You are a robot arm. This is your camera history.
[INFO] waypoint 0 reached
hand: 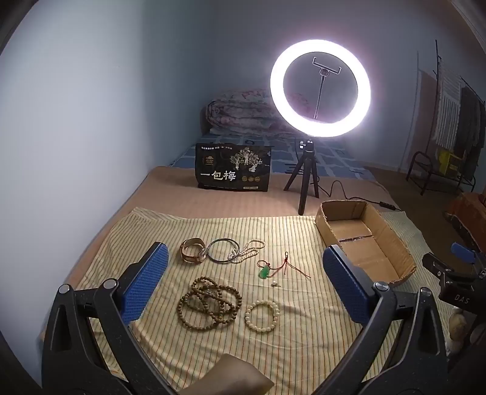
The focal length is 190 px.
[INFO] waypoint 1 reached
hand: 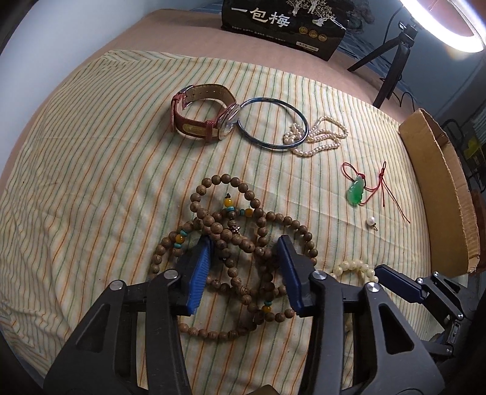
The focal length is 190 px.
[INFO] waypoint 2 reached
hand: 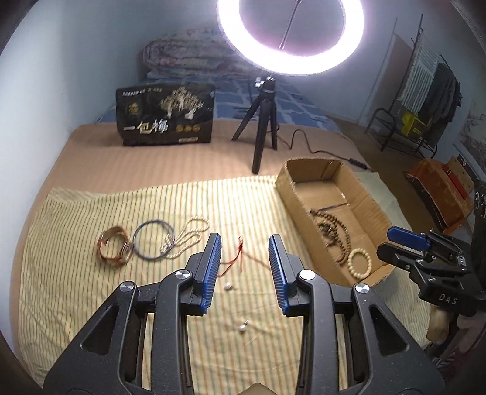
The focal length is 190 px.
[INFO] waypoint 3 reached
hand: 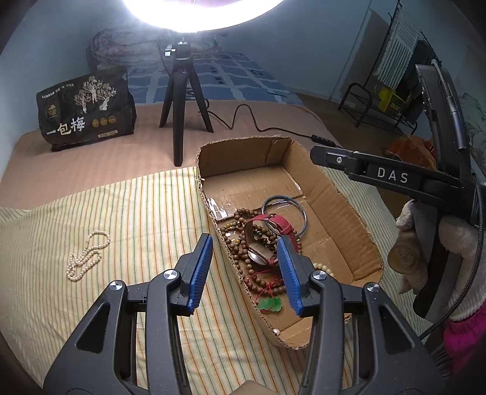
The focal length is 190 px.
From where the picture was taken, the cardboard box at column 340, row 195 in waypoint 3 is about 243 millimeters away.
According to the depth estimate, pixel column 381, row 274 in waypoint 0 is 303 millimeters from the camera.
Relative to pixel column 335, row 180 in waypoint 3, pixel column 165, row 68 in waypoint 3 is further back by 310 millimeters.
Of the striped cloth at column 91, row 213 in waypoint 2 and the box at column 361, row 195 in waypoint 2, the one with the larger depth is the box.
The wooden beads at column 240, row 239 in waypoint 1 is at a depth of 113 millimeters.
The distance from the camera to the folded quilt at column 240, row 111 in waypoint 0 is 1166 millimeters.
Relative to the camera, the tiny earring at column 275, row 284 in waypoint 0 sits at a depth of 316 millimeters.
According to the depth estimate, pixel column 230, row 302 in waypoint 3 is 185 millimeters from the camera.
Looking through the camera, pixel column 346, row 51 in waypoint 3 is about 1312 millimeters away.
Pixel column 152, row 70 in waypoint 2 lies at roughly 814 millimeters from the camera.
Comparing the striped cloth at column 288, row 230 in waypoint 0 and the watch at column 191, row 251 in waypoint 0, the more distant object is the striped cloth.
